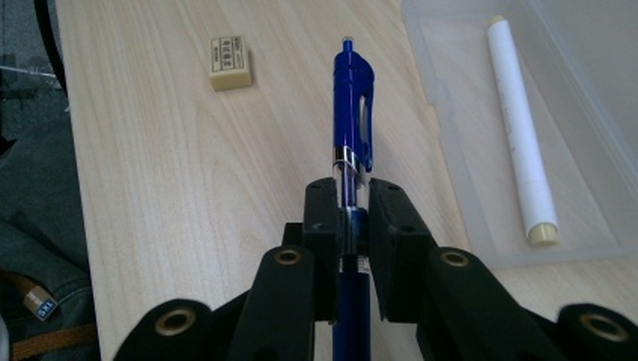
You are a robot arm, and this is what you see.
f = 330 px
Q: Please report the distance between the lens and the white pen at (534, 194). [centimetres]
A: 14.8 centimetres.
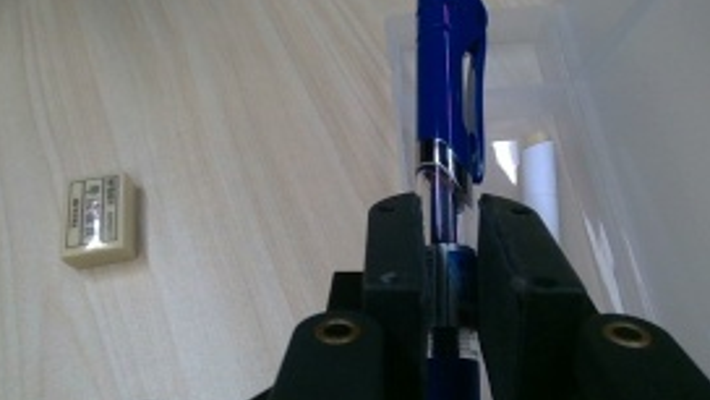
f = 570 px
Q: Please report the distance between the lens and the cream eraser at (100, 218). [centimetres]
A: 20.4 centimetres.
